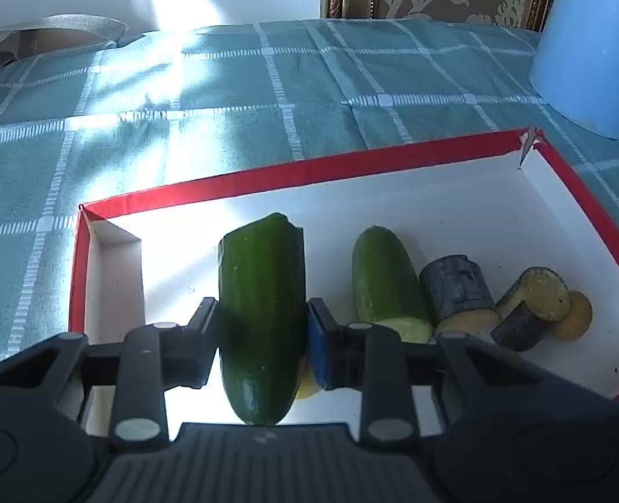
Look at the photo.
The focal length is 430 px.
Q: The spot at (x=285, y=158) vs the red-rimmed white tray at (x=296, y=176): is the first one nearer the camera?
A: no
Q: The spot at (x=276, y=111) closer than the spot at (x=239, y=10)?
A: yes
Q: I'm trying to tell which is farther from the camera, the spot at (x=110, y=183) or the spot at (x=452, y=287).
A: the spot at (x=110, y=183)
Q: How far is it from the red-rimmed white tray at (x=296, y=176) over to the spot at (x=431, y=281)?
A: about 10.0 cm
